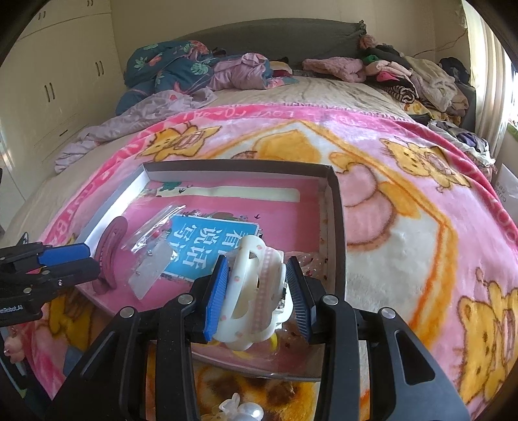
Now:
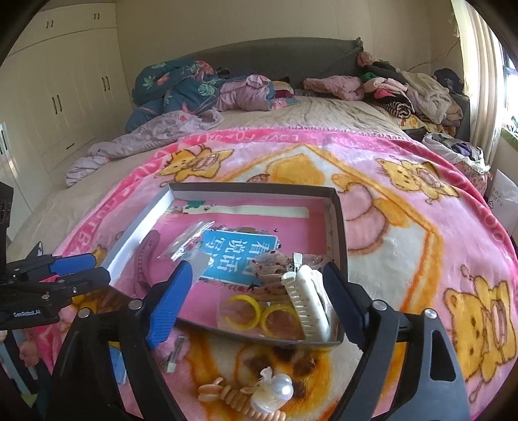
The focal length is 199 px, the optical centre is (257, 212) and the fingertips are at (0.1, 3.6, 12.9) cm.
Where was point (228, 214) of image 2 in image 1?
[204, 197]
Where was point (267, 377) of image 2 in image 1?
[230, 410]
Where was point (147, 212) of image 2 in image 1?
[117, 196]
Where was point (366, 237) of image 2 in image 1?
[369, 228]
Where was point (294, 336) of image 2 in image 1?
[269, 360]
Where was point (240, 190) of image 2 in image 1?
[221, 168]
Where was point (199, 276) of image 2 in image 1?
[161, 272]
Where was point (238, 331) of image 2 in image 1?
[198, 347]
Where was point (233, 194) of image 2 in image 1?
[213, 173]
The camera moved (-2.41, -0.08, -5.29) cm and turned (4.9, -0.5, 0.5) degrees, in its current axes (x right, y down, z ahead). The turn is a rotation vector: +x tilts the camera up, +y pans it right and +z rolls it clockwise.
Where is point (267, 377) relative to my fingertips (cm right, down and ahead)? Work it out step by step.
Match in image 1: (230, 410)
Lens distortion: too large to triangulate
Depth ≈ 11.9 cm
Right of the camera ≈ 0.9 cm
Down from the camera ≈ 13.3 cm
From the fingertips = (right, down, depth) − fingertips = (0.9, 13.3, 11.9) − (0.1, 3.6, 12.9) = (0.8, 9.7, -1.0) cm
Between the fingers? no
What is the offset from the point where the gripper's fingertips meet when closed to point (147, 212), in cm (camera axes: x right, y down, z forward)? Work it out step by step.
Match in image 1: (117, 196)
Lens distortion: too large to triangulate
Depth ≈ 30.5 cm
Right of the camera ≈ -18.9 cm
Down from the camera ≈ 0.0 cm
From the fingertips = (right, down, depth) − fingertips = (-18.9, 0.0, 30.5) − (0.1, 3.6, 12.9) = (-19.0, -3.6, 17.6) cm
Between the fingers? no
